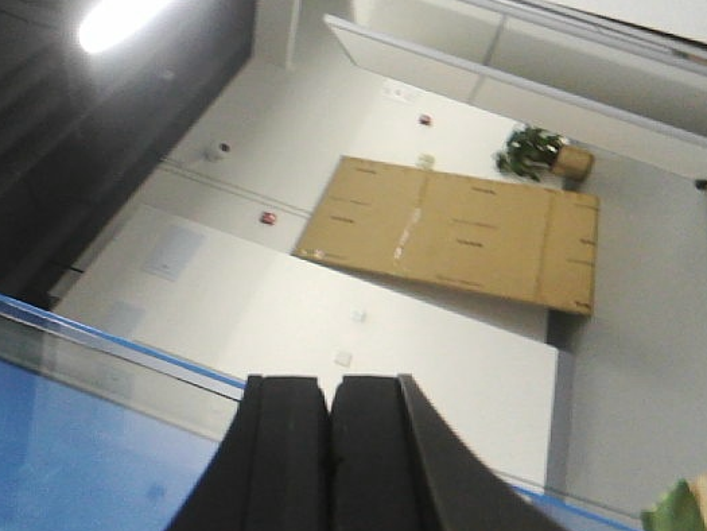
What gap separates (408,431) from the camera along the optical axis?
0.332 feet

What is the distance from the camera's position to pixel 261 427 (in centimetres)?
9.9

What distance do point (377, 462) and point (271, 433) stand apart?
0.053 feet

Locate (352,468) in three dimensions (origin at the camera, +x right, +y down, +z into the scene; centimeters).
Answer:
(0.0, 2.8, 9.4)

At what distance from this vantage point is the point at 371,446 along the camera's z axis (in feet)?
0.322

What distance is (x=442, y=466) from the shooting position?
9.1 centimetres

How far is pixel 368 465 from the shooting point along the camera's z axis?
94 mm

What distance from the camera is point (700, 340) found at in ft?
8.394

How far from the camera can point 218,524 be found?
0.081 meters

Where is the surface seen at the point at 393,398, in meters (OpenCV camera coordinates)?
(0.006, 0.021, 0.109)

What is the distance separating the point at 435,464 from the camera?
9.1 centimetres

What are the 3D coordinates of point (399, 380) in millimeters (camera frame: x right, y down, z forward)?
(8, 21, 122)

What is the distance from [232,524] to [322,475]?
15mm

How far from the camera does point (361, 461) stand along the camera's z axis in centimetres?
9.5
